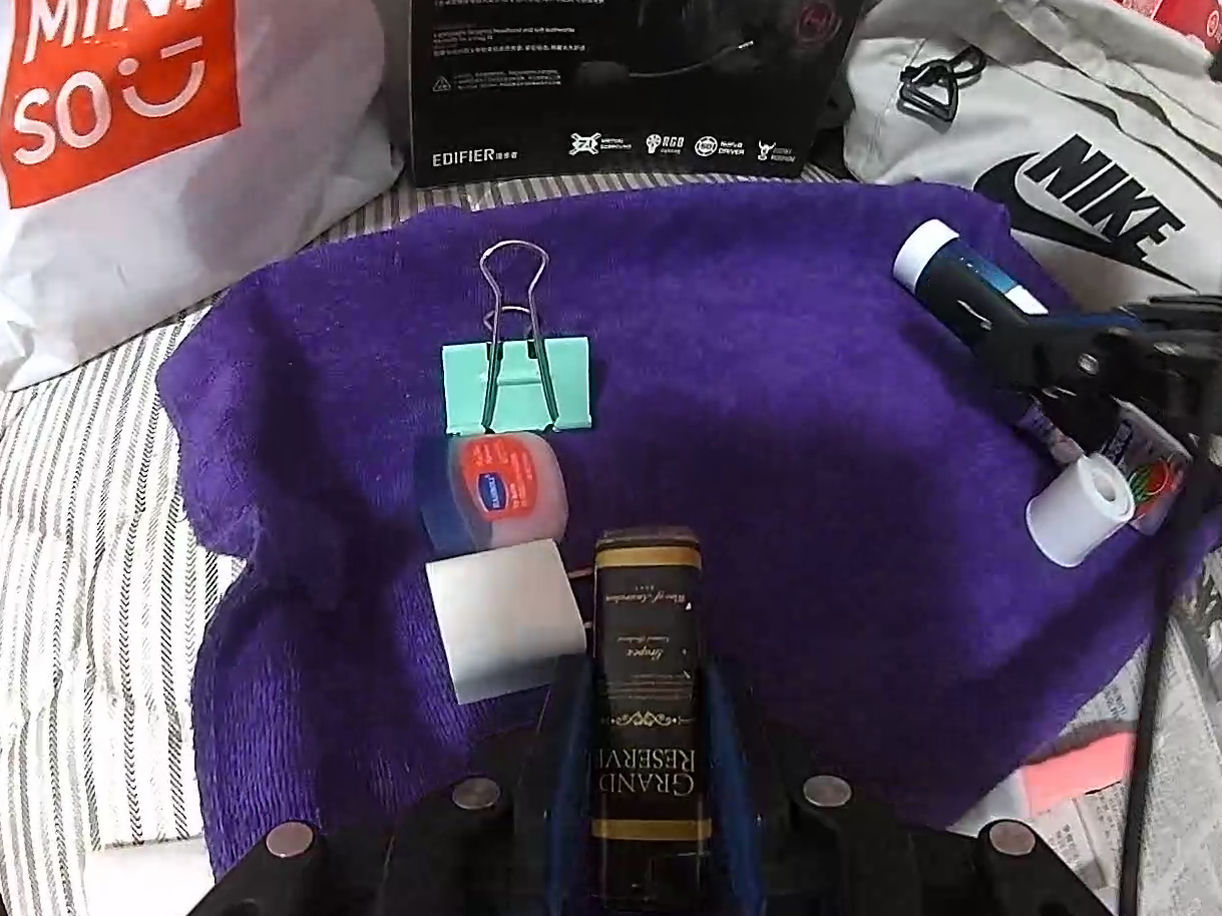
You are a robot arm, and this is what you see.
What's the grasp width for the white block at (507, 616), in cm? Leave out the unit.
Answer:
3
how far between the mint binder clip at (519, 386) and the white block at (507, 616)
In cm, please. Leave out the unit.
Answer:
7
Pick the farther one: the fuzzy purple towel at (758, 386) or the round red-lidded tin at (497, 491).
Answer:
fuzzy purple towel
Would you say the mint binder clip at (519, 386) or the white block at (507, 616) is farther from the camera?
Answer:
mint binder clip
